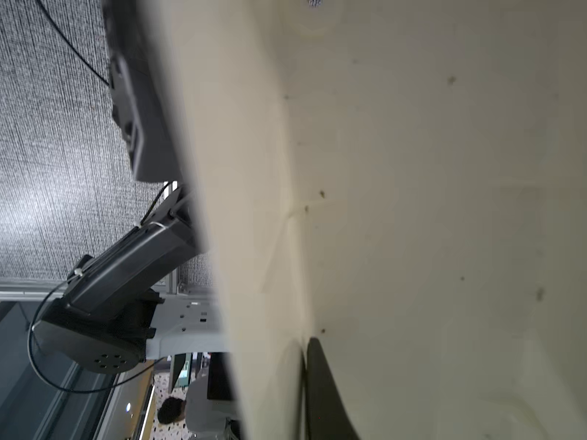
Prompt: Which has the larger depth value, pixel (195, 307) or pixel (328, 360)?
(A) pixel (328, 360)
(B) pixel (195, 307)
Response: B

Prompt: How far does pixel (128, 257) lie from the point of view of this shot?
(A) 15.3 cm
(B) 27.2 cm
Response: B

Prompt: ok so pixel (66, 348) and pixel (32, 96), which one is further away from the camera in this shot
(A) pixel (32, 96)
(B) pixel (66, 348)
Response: A

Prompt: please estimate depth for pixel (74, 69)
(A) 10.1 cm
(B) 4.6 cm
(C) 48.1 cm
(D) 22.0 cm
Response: C

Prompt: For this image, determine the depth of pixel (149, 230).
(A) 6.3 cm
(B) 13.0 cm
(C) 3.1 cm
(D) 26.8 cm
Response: D

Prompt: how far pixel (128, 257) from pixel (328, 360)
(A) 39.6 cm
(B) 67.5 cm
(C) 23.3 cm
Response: C

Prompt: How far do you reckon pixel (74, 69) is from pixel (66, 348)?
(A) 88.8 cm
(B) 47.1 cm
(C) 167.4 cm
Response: B

